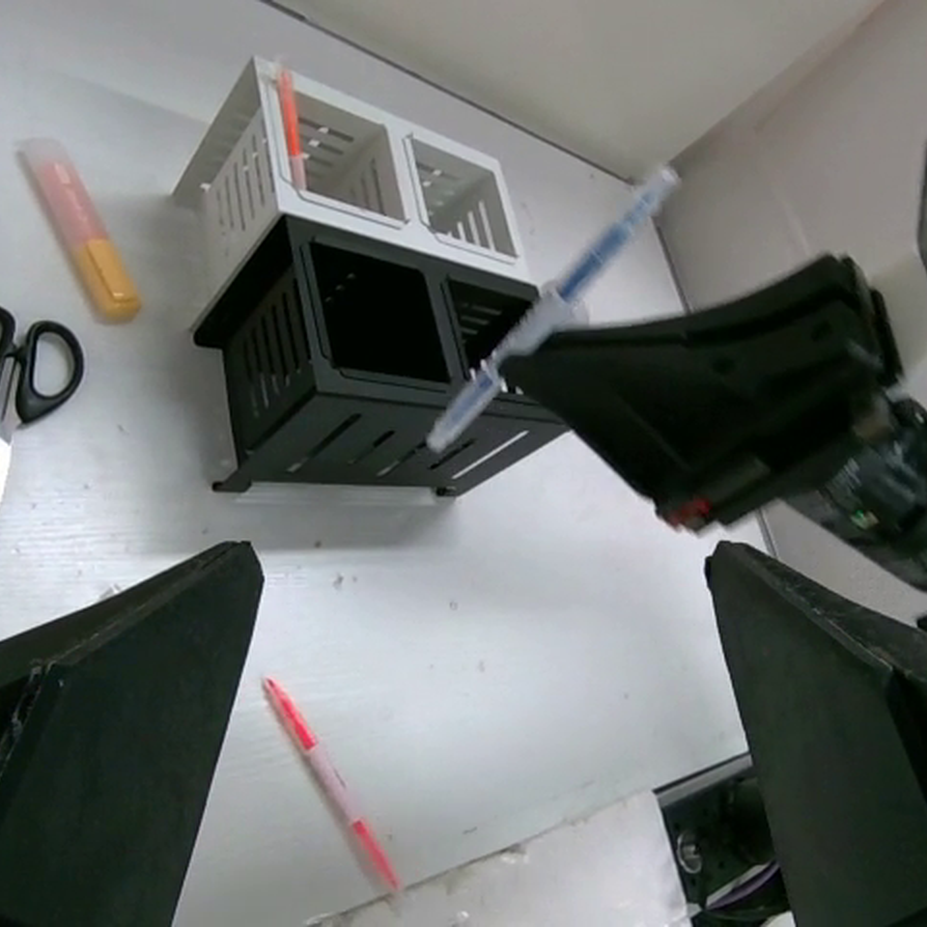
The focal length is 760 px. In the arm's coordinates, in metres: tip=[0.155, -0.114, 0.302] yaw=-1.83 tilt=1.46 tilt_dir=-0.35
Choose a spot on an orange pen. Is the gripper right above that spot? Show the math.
Orange pen: at (288, 126)
Spot straight below the gripper: (88, 766)
Error right in the picture ≈ -0.013 m (measured in the arm's xy plane; from this camera angle, the point appears right of the landing spot)
Error up in the picture ≈ 0.323 m
Picture right, in the arm's axes = (cos(yaw), sin(yaw)) = (cos(-1.83), sin(-1.83)) = (-0.256, -0.967)
Picture up, in the arm's axes = (-sin(yaw), cos(yaw)) = (0.967, -0.256)
Move = error right × picture right + error up × picture up = -0.013 × (-0.256, -0.967) + 0.323 × (0.967, -0.256) = (0.316, -0.070) m
Goal = tip + move = (0.155, -0.114) + (0.316, -0.070) = (0.471, -0.184) m
Length of the move = √(0.316² + (-0.070)²) = 0.324 m
Lined up (within 0.02 m)? 0.324 ≥ 0.02, so no
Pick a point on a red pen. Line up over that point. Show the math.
Red pen: at (331, 783)
Spot straight below the gripper: (88, 766)
Error right in the picture ≈ 0.124 m
Error up in the picture ≈ 0.005 m (measured in the arm's xy plane; from this camera angle, the point appears below the landing spot)
Picture right, in the arm's axes = (cos(yaw), sin(yaw)) = (cos(-1.83), sin(-1.83)) = (-0.256, -0.967)
Picture up, in the arm's axes = (-sin(yaw), cos(yaw)) = (0.967, -0.256)
Move = error right × picture right + error up × picture up = 0.124 × (-0.256, -0.967) + 0.005 × (0.967, -0.256) = (-0.027, -0.121) m
Goal = tip + move = (0.155, -0.114) + (-0.027, -0.121) = (0.128, -0.235) m
Length of the move = √((-0.027)² + (-0.121)²) = 0.124 m
Lined up before the move (within 0.02 m)? 0.124 ≥ 0.02, so no
